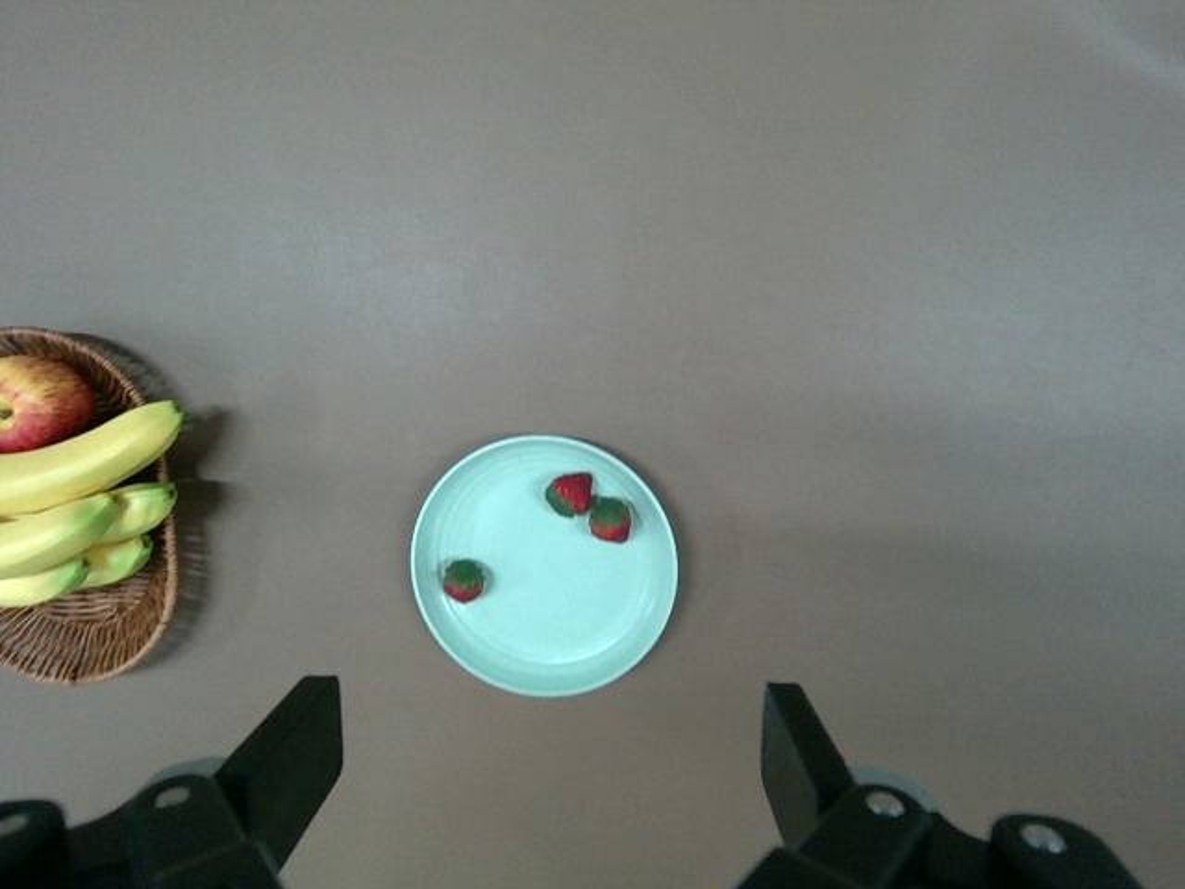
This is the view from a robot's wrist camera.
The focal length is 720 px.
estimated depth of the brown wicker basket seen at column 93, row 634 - 582 mm
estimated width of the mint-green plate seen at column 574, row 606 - 198 mm
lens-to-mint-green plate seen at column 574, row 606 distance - 553 mm
